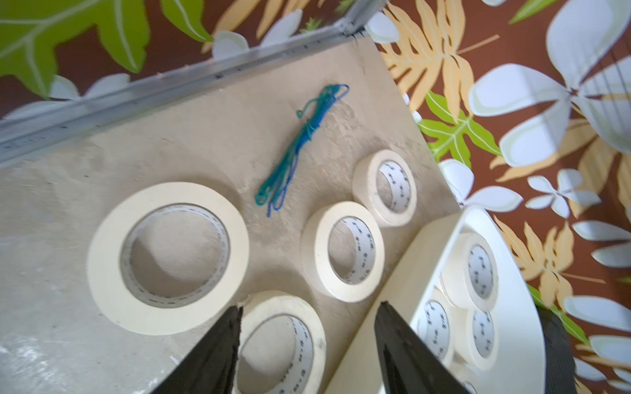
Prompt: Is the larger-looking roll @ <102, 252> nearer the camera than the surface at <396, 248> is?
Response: Yes.

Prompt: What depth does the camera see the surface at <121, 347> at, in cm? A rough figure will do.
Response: The camera is 18 centimetres from the surface at <121, 347>.

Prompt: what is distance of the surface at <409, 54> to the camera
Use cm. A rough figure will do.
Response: 47 centimetres.

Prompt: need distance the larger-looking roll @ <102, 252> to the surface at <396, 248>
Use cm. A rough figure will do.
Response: It's about 37 centimetres.

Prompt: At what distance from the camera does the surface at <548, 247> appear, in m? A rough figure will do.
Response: About 0.48 metres.

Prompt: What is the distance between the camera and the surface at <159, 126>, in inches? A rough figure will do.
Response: 9 inches.

